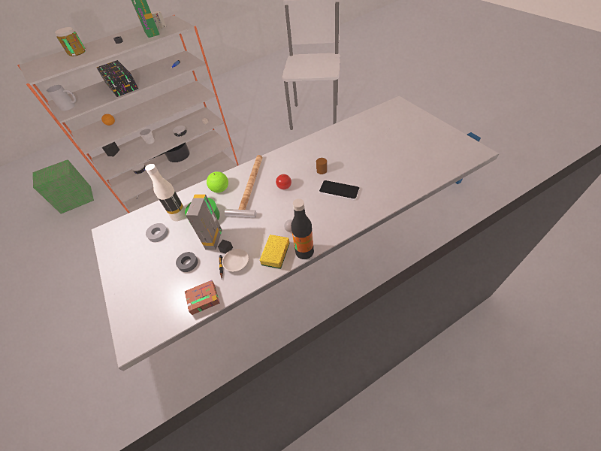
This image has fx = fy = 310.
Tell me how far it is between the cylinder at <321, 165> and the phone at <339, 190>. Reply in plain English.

It comes to 124 mm.

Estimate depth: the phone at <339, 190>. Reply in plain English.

1138 mm.

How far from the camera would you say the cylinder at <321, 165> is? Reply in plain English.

The cylinder at <321, 165> sits about 1178 mm away.

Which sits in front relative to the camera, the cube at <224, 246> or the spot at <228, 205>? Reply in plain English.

Should be the cube at <224, 246>.

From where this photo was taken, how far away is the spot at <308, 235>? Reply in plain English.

Looks like 886 mm.

